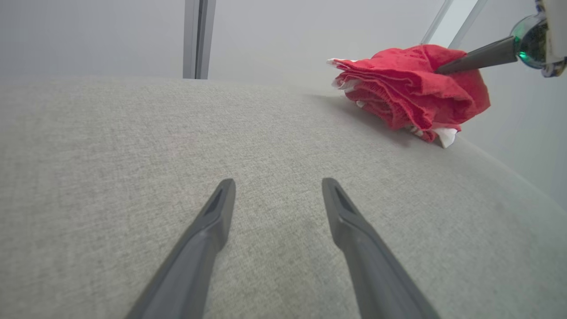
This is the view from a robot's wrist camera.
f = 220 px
Operator: From the camera, how far is the garment located at [408, 88]?
[a] 10.0 inches
[b] 6.2 inches
Robot: a
Operator: From this vantage point, how far off is the point at [139, 280]?
[a] 2.0 inches
[b] 3.1 inches
Robot: b
Operator: If you measured from the camera, how much farther would the point at [308, 33] be than the point at [281, 90]?
[a] 3.1 inches
[b] 1.5 inches
[c] 6.6 inches
[d] 13.9 inches
Robot: d
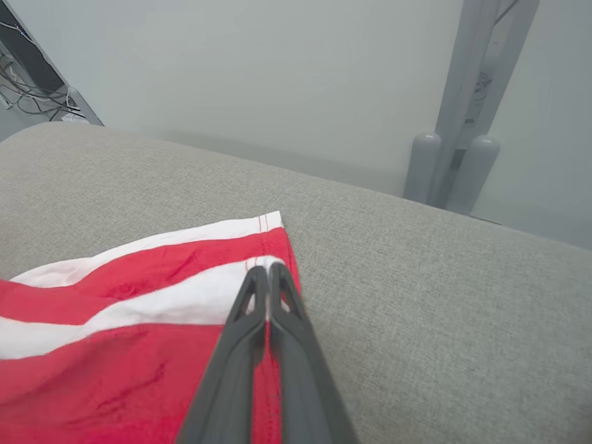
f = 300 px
Operator: From the camera, how far is the grey post located at [456, 148]?
[a] 18.4 inches
[b] 38.3 inches
[c] 79.8 inches
Robot: a
Operator: From this vantage point, how far off is the point at [446, 220]?
[a] 9.1 inches
[b] 14.6 inches
Robot: a
Operator: If you measured from the camera, how much farther would the point at [29, 82] be than the point at [87, 288]?
[a] 38.1 inches
[b] 83.0 inches
[c] 180.8 inches
[d] 17.5 inches
Robot: a
